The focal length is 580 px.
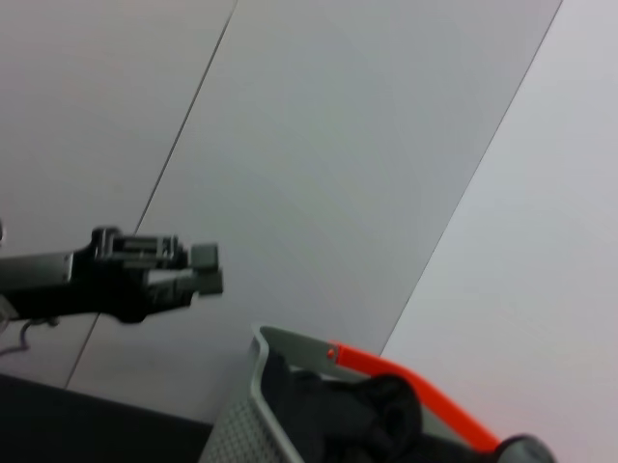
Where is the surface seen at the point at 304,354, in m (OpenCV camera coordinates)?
(-0.013, 0.145, 0.698)

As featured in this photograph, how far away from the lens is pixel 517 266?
0.745m

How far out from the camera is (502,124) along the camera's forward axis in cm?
85.8

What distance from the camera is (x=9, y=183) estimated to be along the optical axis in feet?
2.215

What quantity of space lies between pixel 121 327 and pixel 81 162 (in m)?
0.222

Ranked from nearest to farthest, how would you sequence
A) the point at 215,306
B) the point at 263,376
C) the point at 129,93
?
the point at 263,376, the point at 129,93, the point at 215,306

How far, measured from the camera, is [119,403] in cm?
79.2

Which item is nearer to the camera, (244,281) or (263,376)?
(263,376)

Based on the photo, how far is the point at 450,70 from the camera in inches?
31.96

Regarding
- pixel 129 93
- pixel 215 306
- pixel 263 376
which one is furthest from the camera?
pixel 215 306

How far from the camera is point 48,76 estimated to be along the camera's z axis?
656 mm

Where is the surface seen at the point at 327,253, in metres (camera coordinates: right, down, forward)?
(0.018, 0.029, 0.842)

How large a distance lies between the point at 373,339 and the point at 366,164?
28.1 cm

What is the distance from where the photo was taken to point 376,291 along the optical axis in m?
0.890

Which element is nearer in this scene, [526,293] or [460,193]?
[526,293]

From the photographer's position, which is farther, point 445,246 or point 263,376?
point 445,246

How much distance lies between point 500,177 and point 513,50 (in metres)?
0.181

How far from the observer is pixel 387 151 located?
821mm

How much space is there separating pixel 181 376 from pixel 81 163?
323mm

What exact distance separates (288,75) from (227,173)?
14.6cm

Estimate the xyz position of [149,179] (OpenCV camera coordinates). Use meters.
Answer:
(-0.206, -0.066, 0.726)

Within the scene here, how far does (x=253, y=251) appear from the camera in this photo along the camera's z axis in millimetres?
803

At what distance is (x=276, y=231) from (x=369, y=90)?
0.227 metres
